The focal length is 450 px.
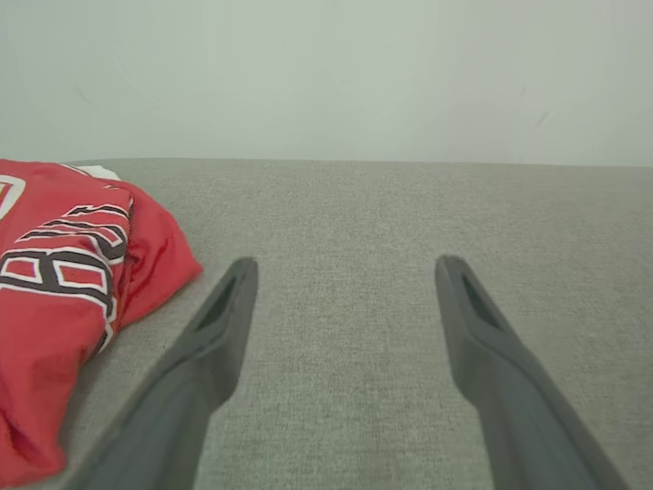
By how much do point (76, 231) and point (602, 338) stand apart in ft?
0.888

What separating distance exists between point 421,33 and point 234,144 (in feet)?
0.895

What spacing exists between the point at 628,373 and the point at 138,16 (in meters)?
0.587

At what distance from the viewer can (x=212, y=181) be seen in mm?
378

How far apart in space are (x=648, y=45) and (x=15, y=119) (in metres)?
0.809

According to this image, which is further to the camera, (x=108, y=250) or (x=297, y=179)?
(x=297, y=179)

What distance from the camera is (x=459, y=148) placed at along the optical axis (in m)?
0.589

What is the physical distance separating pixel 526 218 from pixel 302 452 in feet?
0.770

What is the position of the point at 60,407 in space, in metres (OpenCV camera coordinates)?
(-0.104, 0.064, 0.171)

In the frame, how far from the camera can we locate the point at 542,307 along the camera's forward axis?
23.0cm

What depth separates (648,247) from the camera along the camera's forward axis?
28.0cm

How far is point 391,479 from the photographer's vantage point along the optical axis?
0.161 m

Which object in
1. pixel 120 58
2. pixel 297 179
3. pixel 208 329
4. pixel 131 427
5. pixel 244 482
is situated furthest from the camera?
pixel 120 58

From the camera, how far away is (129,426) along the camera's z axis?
0.063m

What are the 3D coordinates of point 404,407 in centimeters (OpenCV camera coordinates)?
(3.4, 7.0, 18.4)

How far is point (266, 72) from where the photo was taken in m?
0.548

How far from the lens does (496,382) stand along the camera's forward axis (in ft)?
0.244

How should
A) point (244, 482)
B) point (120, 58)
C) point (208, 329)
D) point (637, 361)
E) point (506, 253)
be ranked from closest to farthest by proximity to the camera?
point (208, 329) → point (244, 482) → point (637, 361) → point (506, 253) → point (120, 58)

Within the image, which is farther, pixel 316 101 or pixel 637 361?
pixel 316 101

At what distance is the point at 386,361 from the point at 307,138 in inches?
17.09

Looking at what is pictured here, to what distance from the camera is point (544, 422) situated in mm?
64

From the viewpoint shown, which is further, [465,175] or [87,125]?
[87,125]

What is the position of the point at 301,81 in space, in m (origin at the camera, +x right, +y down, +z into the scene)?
(-0.029, -0.203, 0.553)
